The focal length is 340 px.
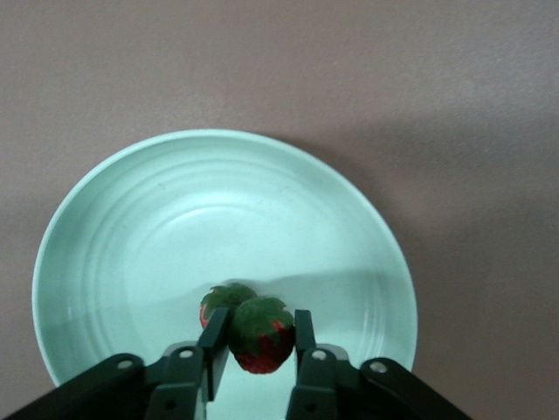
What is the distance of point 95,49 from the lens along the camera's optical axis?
176 millimetres

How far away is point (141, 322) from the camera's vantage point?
0.650 feet

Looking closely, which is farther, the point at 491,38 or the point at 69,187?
the point at 69,187

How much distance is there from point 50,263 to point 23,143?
7.1 cm

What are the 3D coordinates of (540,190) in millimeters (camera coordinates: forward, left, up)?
(173, -133, 12)

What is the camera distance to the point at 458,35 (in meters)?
0.162

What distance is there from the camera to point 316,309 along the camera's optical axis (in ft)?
0.615

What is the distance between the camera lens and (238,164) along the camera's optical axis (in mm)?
171

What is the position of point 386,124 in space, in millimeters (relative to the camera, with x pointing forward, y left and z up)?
(172, -53, 45)

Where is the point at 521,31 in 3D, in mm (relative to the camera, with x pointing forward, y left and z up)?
(160, -114, 87)

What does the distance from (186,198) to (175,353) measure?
8.6cm

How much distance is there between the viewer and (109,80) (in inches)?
7.02

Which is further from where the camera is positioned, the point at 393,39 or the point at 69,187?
the point at 69,187

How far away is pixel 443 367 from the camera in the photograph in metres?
0.194

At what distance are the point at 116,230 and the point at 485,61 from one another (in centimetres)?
20.9

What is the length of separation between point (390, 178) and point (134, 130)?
13.9 cm

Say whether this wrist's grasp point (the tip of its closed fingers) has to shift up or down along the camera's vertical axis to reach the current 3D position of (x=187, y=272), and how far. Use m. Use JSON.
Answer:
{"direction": "up", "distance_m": 0.029}

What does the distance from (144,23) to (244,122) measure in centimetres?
7.1

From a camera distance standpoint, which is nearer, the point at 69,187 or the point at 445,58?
the point at 445,58

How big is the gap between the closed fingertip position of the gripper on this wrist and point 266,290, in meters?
0.031

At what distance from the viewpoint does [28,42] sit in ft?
0.582

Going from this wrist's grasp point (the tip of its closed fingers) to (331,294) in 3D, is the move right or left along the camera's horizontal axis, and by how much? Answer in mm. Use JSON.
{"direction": "right", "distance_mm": 37}

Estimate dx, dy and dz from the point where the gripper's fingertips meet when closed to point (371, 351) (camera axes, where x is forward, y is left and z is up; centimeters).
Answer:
(1.7, -5.8, -1.2)

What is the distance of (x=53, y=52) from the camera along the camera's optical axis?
0.177m

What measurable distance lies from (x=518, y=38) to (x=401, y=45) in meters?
0.055
